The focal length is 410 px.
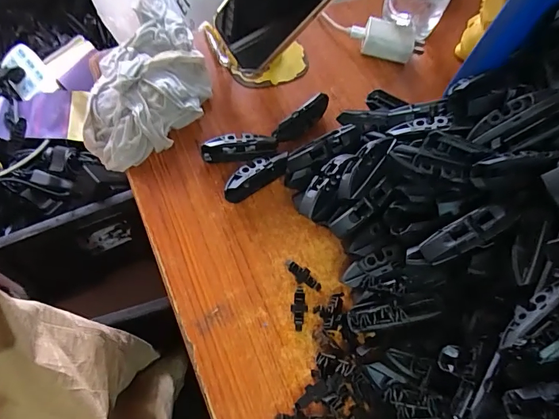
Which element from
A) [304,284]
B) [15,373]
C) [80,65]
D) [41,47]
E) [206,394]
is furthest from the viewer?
[41,47]

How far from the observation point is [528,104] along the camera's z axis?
1.102ft

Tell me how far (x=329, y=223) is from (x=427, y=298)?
96mm

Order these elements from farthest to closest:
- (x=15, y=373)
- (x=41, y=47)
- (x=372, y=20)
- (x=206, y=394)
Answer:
(x=41, y=47)
(x=372, y=20)
(x=206, y=394)
(x=15, y=373)

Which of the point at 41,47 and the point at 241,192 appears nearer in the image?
the point at 241,192

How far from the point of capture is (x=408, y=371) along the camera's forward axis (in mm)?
304

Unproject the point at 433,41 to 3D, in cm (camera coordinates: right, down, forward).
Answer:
(18.6, -20.5, 52.8)

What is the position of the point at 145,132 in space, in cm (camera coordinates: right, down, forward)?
(-12.2, -6.9, 36.8)

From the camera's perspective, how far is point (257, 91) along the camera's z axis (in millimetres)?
435

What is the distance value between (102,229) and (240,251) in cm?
47.4

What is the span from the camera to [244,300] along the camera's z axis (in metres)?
0.331

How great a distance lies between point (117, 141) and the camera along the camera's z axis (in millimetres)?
368

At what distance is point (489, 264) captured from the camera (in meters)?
0.318

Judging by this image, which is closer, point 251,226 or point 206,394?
point 206,394

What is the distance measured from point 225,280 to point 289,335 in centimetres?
6.9

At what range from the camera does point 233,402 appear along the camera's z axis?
296 mm

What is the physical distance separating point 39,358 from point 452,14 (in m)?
0.582

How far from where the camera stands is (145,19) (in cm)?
41.5

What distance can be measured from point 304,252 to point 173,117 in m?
0.173

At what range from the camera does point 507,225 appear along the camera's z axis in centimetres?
30.6

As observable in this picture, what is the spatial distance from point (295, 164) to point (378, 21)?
0.224 m

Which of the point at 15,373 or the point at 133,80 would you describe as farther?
the point at 133,80

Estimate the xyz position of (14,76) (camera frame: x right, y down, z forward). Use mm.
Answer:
(-525, -263, 787)
